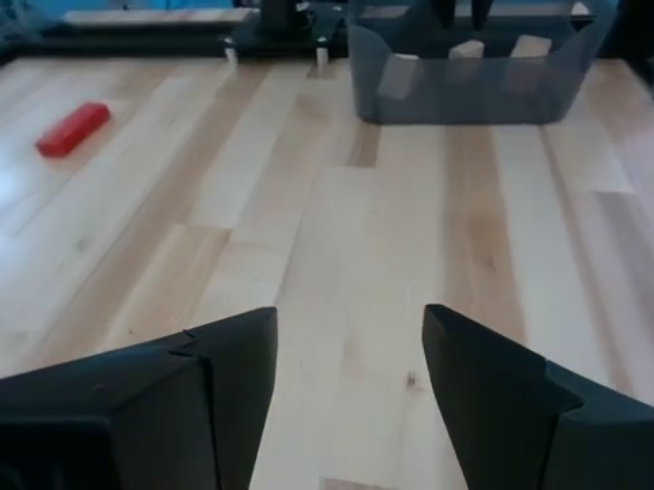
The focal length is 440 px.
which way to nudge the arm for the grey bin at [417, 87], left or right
Right.

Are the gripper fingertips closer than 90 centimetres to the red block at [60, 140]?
Yes.

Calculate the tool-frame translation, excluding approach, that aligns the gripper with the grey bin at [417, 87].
7.8 centimetres right / 5.7 centimetres up.

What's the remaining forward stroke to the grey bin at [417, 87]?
28.6 centimetres.

